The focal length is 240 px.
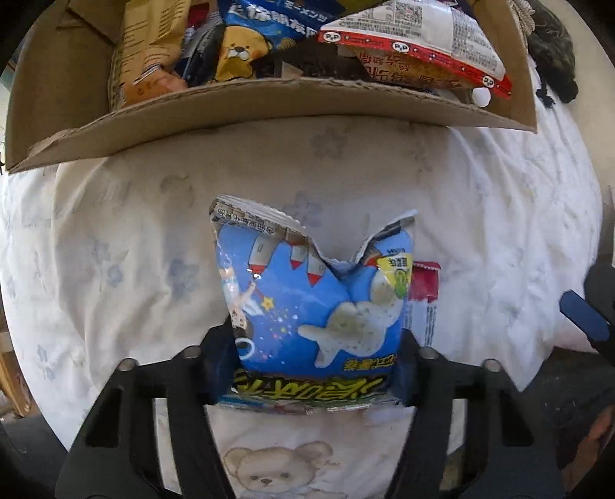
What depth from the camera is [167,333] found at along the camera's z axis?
0.108 m

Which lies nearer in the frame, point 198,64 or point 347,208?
point 198,64

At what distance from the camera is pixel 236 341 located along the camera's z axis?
0.075 m

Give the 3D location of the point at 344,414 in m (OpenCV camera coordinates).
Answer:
(0.021, 0.102, 0.116)

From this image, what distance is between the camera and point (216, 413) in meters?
0.104

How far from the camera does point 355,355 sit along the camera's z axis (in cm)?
7.4

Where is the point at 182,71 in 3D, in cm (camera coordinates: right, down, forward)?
(-6.4, -8.8, 8.1)

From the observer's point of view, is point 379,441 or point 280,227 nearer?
point 280,227

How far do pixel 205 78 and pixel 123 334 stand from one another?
148 mm

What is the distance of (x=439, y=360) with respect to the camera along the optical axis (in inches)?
2.72

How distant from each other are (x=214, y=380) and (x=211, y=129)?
0.131m

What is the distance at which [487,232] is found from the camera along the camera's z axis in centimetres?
14.9

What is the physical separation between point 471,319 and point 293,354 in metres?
0.141

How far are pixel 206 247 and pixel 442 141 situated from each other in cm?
18.6

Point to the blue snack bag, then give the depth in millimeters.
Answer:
(315, 307), 74 millimeters

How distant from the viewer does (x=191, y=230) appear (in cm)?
11.8

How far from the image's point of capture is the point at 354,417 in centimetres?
11.7
